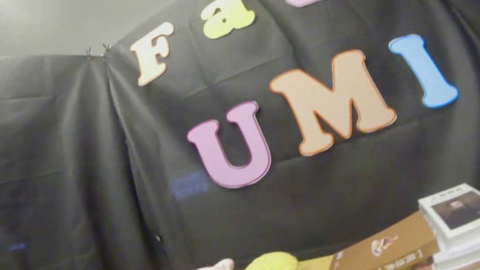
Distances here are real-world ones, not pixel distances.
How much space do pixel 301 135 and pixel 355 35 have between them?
19.26 inches

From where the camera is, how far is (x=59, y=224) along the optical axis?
25.78 inches

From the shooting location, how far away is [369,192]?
0.71m

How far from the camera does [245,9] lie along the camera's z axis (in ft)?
3.10

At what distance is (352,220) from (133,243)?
853 millimetres

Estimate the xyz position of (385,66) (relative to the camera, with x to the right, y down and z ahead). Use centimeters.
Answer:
(50.6, -30.0, 71.2)

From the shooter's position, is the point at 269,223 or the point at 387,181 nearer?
the point at 387,181

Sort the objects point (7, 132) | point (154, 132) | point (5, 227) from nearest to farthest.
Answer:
point (5, 227), point (7, 132), point (154, 132)

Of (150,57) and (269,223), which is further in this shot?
(150,57)

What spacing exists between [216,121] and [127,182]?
0.49 meters

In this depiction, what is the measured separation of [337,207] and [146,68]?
3.659ft

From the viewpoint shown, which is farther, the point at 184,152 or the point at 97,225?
the point at 184,152

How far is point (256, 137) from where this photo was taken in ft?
2.88

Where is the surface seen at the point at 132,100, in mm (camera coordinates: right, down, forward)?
(-523, -220, 1134)

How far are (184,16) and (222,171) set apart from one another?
0.90 meters

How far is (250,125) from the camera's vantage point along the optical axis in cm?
89.2

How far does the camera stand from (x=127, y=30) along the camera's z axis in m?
1.30

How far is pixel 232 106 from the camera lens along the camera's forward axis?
0.93 meters

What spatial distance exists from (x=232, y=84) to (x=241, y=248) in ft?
2.43

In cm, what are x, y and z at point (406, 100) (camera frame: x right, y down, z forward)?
(55.9, -16.8, 68.2)

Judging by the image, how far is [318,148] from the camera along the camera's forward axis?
31.09 inches

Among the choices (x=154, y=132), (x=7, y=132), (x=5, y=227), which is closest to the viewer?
(x=5, y=227)

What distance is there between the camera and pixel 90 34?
4.466ft
